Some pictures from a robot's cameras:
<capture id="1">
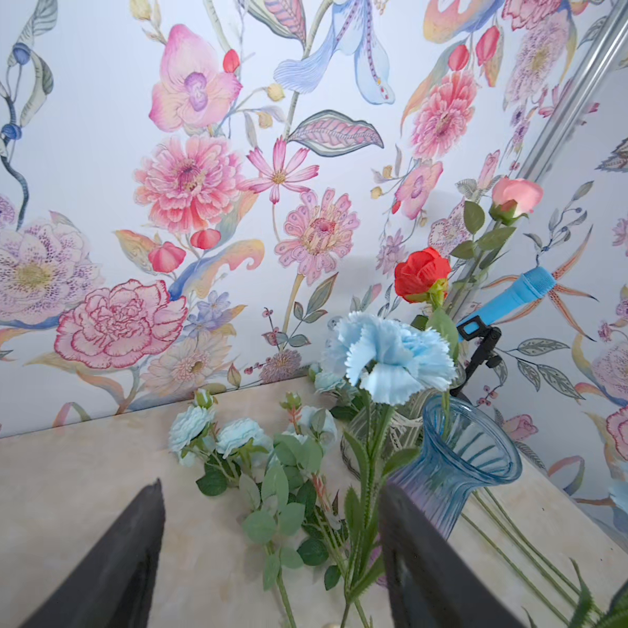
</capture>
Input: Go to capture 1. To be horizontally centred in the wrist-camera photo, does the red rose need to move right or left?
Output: left
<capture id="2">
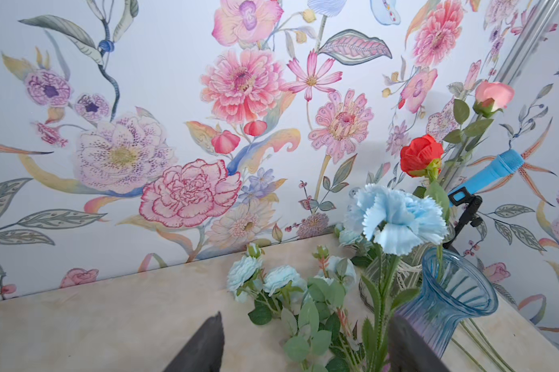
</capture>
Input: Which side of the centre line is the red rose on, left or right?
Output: right
